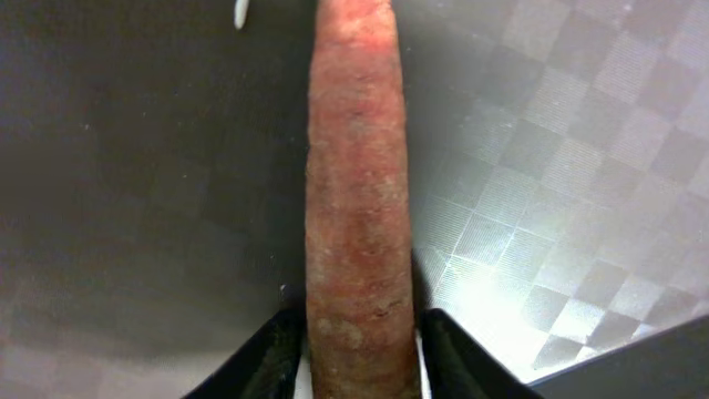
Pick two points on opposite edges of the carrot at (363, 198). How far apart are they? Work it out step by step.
Real size ≈ 2.0 cm
Opposite edges: (307, 202), (406, 196)
Size in pixels = √((406 − 307)² + (202 − 196)²) = 99 px
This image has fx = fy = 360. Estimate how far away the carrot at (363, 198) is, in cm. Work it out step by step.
Depth = focal length × real size ÷ size in pixels = 360 × 2.0 ÷ 99 = 7.3 cm
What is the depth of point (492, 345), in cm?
10.3
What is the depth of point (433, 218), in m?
0.091
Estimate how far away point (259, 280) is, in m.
0.093
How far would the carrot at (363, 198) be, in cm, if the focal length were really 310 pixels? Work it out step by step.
Depth = focal length × real size ÷ size in pixels = 310 × 2.0 ÷ 99 = 6.3 cm
